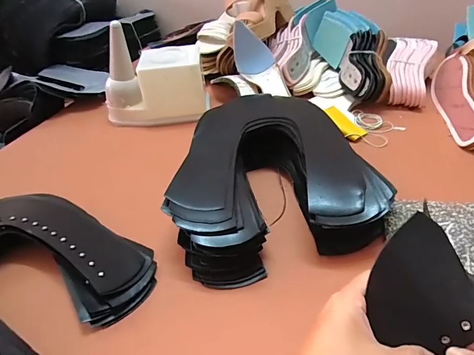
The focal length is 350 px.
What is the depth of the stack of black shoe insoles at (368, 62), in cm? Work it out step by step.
Opposite edges: (365, 30), (365, 103)
Real span ~ 13.7 cm
Apparent span = 103 - 30 = 73 px
Depth = focal length * real span / apparent span = 350 * 13.7 / 73 = 65.7 cm
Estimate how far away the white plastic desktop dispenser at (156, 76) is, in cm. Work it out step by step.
Opposite edges: (119, 21), (119, 125)
Real span ~ 19.1 cm
Apparent span = 125 - 21 = 104 px
Depth = focal length * real span / apparent span = 350 * 19.1 / 104 = 64.3 cm
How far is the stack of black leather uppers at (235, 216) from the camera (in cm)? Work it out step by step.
Opposite edges: (164, 194), (396, 194)
Real span ~ 30.6 cm
Apparent span = 396 - 164 = 232 px
Depth = focal length * real span / apparent span = 350 * 30.6 / 232 = 46.2 cm
